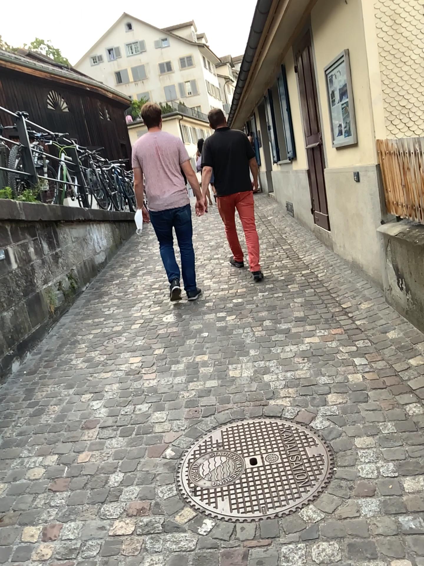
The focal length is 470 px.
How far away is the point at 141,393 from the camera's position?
9.88 feet

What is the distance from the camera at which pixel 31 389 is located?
3324 millimetres

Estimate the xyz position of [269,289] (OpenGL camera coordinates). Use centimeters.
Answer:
(55, -8, -459)

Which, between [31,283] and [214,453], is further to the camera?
[31,283]

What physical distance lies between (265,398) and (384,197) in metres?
1.74

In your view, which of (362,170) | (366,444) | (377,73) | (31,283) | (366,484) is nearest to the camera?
(366,484)

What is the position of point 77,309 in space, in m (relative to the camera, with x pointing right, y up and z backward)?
(-1.42, -0.29, -4.93)

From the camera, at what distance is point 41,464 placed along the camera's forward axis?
2.45m

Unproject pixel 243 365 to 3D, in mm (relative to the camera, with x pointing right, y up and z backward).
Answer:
(203, -562, -3178)

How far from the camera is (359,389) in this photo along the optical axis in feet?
8.70

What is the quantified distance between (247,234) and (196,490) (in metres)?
3.19

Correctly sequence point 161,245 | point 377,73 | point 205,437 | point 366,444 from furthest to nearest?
point 161,245
point 377,73
point 205,437
point 366,444

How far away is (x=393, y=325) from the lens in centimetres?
335

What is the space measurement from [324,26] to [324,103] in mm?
684

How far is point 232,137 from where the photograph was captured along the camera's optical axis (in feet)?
16.3

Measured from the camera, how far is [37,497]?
2207 millimetres

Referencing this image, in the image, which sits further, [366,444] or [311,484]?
[366,444]

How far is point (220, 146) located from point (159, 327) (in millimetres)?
2036

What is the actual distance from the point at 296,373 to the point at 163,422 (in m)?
0.87

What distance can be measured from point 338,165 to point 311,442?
294 cm

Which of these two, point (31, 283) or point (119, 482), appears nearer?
point (119, 482)

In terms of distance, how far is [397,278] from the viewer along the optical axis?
11.3ft

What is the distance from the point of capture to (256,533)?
1.82 m
